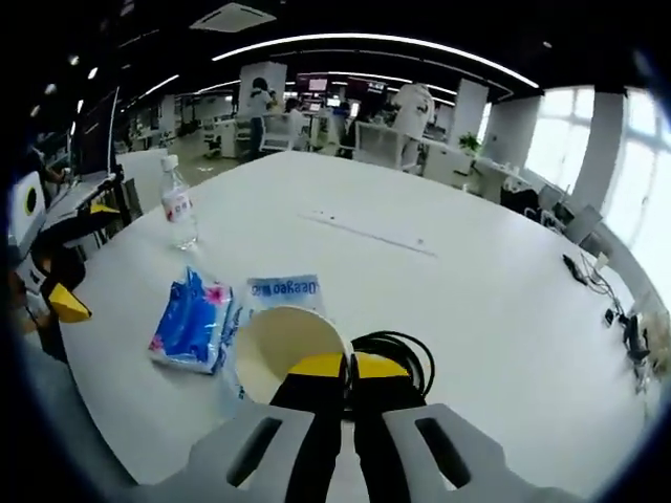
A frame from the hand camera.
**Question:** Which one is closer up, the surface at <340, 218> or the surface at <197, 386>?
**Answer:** The surface at <197, 386>.

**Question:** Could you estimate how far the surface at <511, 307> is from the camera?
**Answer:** Approx. 327 mm.

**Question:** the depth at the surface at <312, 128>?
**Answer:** Approx. 3288 mm.

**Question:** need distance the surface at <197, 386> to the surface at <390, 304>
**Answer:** Approx. 281 mm.

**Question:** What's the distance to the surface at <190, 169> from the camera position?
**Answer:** Approx. 3052 mm.

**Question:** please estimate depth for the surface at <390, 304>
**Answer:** Approx. 314 mm.

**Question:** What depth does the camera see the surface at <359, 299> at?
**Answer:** Approx. 315 mm.

